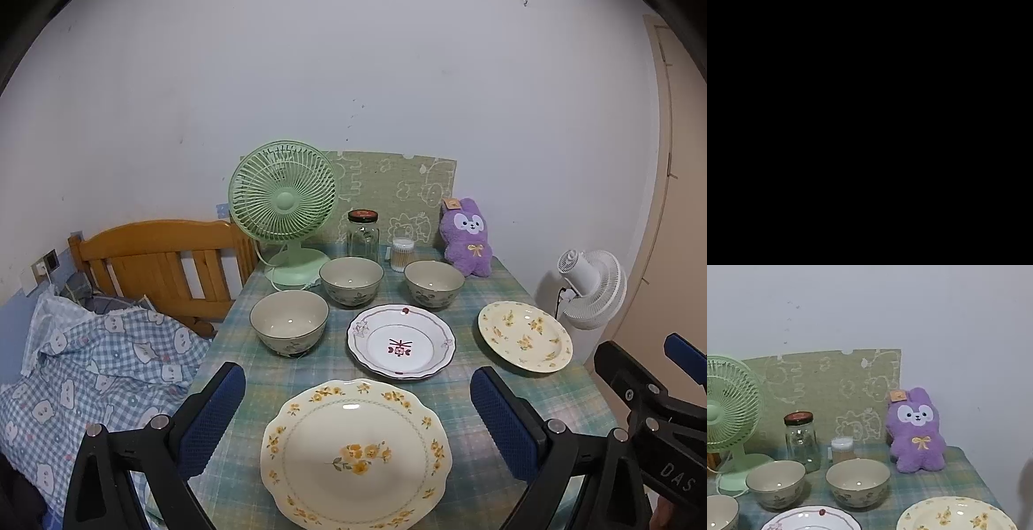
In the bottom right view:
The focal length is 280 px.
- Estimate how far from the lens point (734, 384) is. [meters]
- The depth is 0.518m.
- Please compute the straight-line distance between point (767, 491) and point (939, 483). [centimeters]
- Estimated: 36.9cm.
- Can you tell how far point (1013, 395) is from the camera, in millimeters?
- Approximately 780mm.
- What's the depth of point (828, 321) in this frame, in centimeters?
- I'd estimate 71.8cm.
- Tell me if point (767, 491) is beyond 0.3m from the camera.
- yes
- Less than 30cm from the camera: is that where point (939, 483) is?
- no
